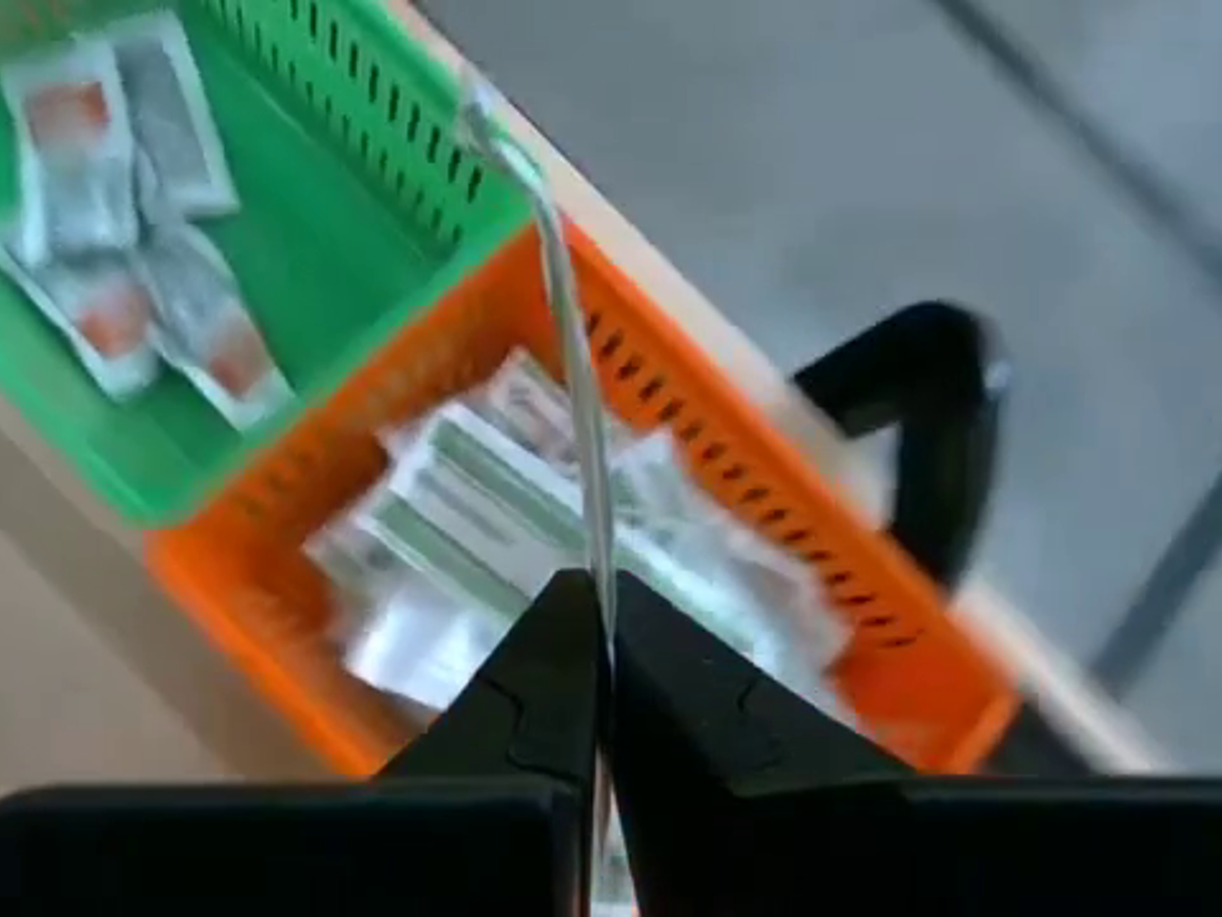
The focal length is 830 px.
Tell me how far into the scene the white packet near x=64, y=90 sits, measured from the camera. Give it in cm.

21.6 centimeters, roughly.

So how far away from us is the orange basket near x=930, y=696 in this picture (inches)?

7.3 inches, roughly.

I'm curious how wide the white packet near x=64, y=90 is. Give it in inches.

Somewhere near 1.2 inches.

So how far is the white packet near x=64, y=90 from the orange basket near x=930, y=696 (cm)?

26.3 centimeters

